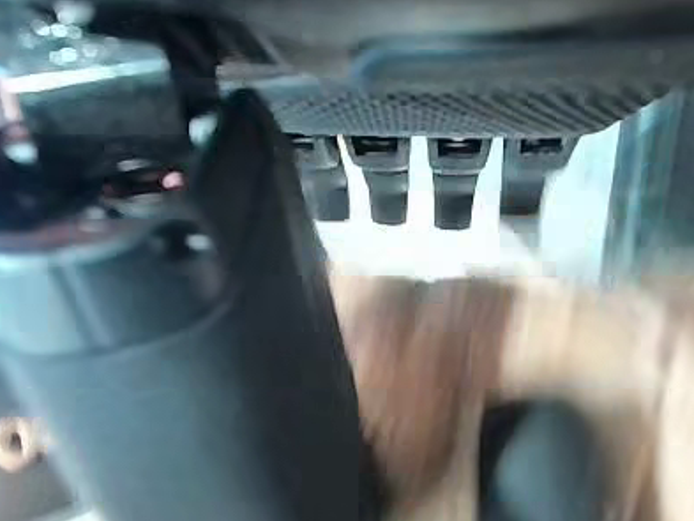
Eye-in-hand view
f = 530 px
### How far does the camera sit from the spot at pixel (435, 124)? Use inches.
3 inches.

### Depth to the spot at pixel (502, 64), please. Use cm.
6 centimeters.

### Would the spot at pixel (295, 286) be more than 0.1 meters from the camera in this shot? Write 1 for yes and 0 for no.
0

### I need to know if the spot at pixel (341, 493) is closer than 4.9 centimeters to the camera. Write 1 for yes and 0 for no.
0

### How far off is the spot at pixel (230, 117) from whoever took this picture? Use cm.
6 centimeters.

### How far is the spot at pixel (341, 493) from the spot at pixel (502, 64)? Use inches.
3 inches.

